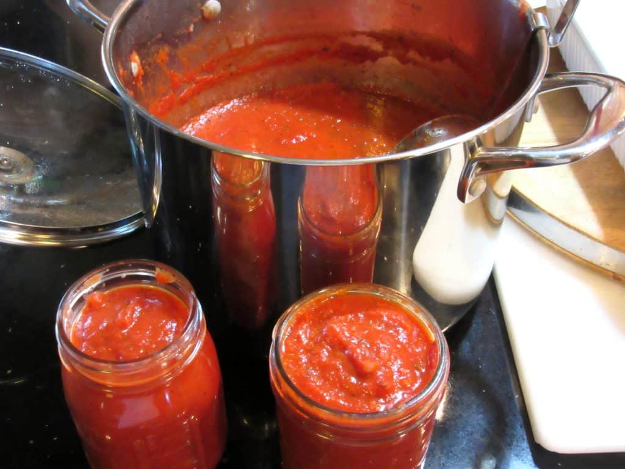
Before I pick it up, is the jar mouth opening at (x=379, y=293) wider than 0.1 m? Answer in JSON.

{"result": false}

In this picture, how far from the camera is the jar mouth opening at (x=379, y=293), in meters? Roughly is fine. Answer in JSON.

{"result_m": 0.50}

